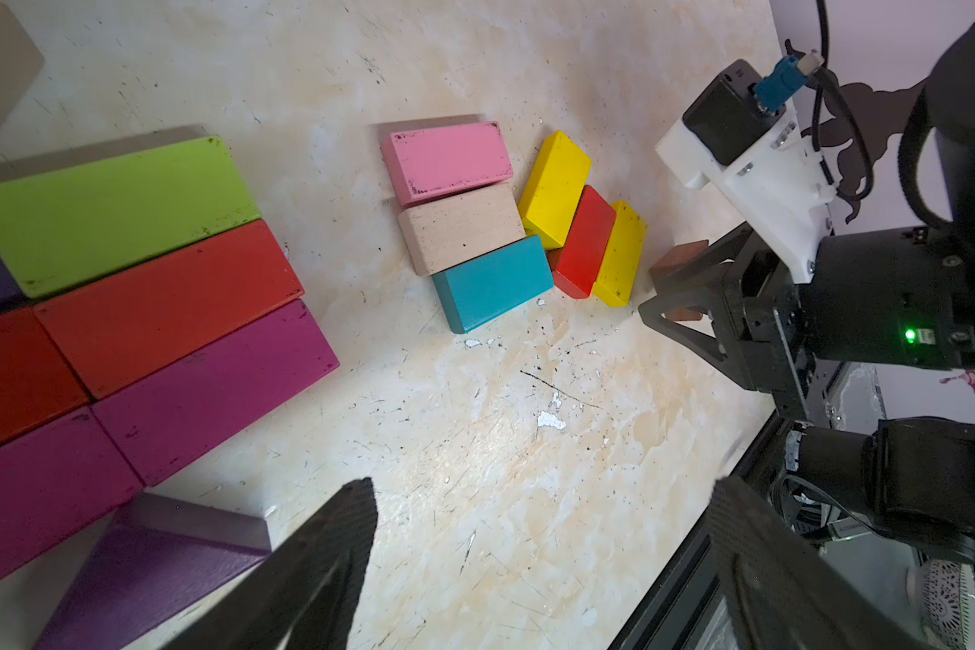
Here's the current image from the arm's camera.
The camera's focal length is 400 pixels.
| the long pink block at (x=192, y=404) breadth | 28 millimeters. |
| length of the yellow block at (x=551, y=194) | 61 millimeters. |
| depth reading for the yellow block at (x=551, y=194) | 229 millimeters. |
